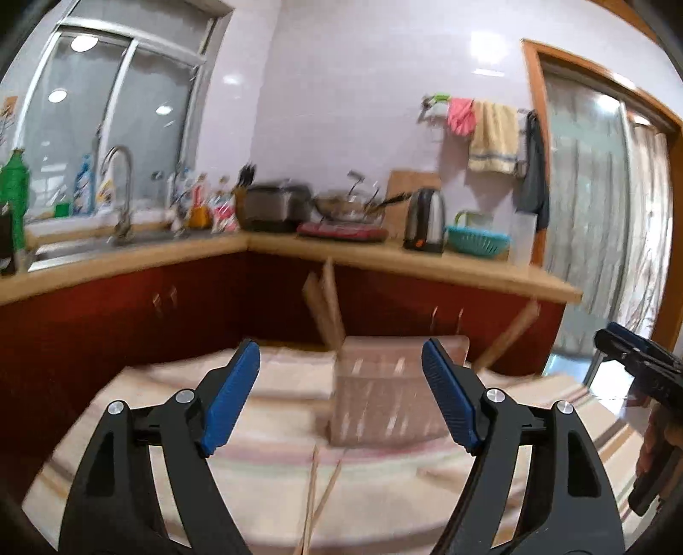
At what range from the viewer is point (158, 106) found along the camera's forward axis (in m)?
0.968

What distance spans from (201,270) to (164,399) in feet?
1.638

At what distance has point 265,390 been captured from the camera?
421 millimetres

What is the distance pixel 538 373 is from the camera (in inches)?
24.09

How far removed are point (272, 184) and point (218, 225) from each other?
0.986 feet

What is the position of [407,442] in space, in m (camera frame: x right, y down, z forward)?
(0.091, 0.232, 0.306)

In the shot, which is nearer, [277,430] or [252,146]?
[277,430]

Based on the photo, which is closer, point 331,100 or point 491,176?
point 491,176

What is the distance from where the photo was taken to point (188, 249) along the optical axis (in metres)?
0.681

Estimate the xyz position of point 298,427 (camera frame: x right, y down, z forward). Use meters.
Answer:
(-0.065, 0.222, 0.338)

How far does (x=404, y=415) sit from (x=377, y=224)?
35.11 inches

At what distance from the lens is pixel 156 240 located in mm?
728

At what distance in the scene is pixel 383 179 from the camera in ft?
4.132

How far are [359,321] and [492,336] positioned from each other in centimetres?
41.4

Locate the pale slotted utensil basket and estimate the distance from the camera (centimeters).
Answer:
[397,397], 27.7 centimeters

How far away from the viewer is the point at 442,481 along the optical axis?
24.2cm

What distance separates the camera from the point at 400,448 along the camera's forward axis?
1.000ft

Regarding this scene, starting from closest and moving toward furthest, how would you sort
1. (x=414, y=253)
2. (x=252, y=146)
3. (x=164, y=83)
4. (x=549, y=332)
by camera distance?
(x=549, y=332)
(x=414, y=253)
(x=164, y=83)
(x=252, y=146)
